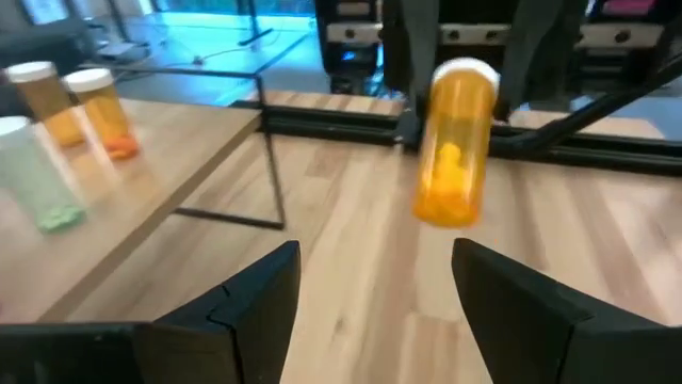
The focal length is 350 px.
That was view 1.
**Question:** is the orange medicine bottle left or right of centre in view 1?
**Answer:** Right

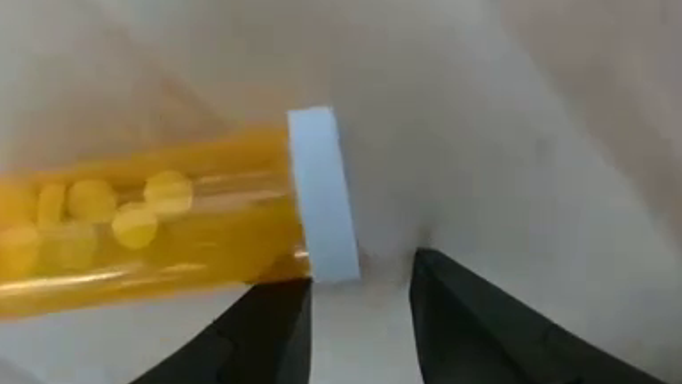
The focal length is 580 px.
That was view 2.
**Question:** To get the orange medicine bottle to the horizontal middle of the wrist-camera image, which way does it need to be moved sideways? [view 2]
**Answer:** Right

